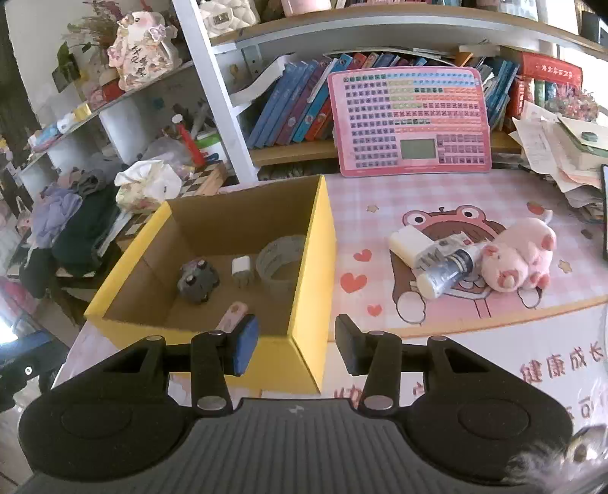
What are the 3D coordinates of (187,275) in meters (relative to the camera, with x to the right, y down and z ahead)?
(-0.147, 0.031, 0.377)

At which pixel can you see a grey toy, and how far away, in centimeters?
[197,281], 37.0 centimeters

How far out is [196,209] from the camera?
392 mm

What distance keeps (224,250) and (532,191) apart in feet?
1.888

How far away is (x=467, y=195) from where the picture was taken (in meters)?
0.423

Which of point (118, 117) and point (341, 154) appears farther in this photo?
point (118, 117)

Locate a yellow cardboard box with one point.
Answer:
(325, 243)

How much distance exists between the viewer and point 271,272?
1.159ft

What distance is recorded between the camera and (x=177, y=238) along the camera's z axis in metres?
0.416

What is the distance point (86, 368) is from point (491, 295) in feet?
1.916

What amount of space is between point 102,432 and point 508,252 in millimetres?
353

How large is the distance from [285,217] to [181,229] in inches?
6.82

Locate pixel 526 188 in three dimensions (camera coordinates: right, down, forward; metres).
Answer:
(0.446, -0.124, 0.398)

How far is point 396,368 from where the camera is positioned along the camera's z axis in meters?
0.071

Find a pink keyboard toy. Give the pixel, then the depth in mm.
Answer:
(408,121), 470 mm

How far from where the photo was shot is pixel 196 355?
77mm

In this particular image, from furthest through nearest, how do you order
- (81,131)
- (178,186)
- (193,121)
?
(81,131)
(193,121)
(178,186)

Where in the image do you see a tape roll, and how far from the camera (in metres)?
(279, 260), 0.359 metres

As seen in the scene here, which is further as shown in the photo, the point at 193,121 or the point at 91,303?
the point at 193,121

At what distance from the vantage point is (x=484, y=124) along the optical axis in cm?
42.4

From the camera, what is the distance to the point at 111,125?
0.659 metres

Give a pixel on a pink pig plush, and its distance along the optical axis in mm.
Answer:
(518, 256), 242 mm

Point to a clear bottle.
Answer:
[442, 268]
